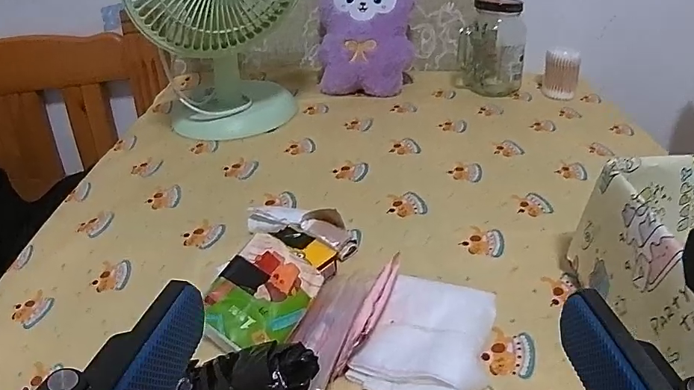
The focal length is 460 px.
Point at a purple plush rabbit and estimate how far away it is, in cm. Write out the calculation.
Location: (363, 31)
Edge pixels: (320, 22), (409, 22)
Apparent size = 409 - 320 = 89 px
Actual size: about 13.0 cm
Distance from the camera = focal length * actual size / apparent size = 460 * 13.0 / 89 = 67.2 cm
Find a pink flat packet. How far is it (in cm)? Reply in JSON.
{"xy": [348, 318], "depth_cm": 26.1}
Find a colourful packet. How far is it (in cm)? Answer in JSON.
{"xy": [262, 292], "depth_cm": 26.0}
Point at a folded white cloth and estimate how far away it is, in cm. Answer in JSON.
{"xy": [426, 341], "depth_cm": 24.6}
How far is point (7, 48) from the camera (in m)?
0.654
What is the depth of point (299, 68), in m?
0.758
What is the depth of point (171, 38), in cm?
44.1
